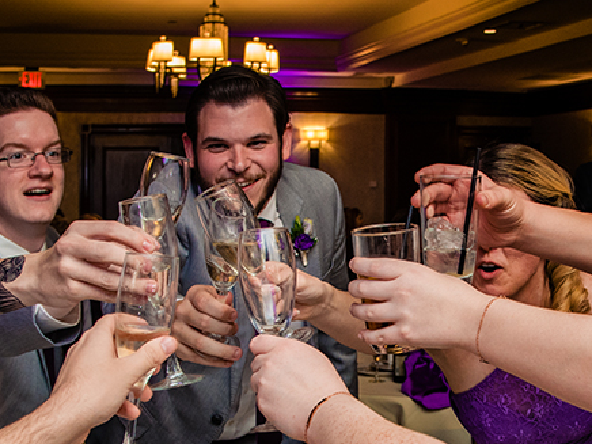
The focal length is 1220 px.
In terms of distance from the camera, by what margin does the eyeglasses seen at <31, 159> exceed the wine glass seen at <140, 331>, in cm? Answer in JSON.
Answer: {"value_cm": 90.4}
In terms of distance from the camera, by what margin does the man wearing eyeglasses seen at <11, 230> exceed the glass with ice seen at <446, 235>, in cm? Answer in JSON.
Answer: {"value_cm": 79.3}
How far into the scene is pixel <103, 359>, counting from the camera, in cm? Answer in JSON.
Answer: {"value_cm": 107.6}
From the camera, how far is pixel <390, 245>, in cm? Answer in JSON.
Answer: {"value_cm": 110.1}
